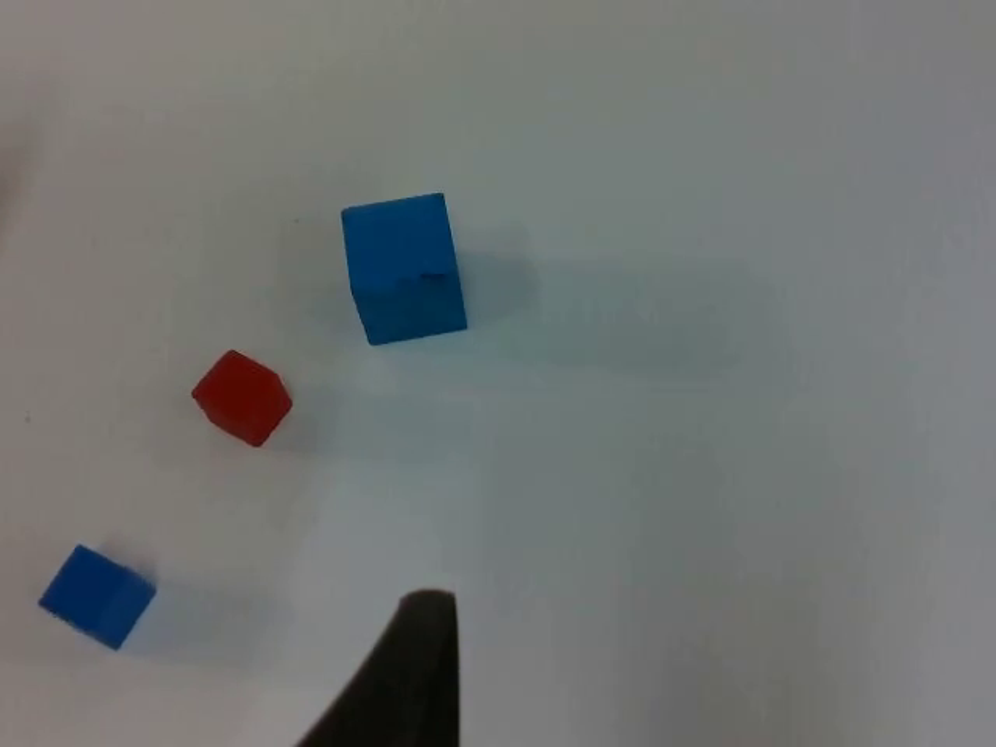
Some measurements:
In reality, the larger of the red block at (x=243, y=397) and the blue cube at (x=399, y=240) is the blue cube.
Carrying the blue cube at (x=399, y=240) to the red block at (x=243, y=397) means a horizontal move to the left in the frame.
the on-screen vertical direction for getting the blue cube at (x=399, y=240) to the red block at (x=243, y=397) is down
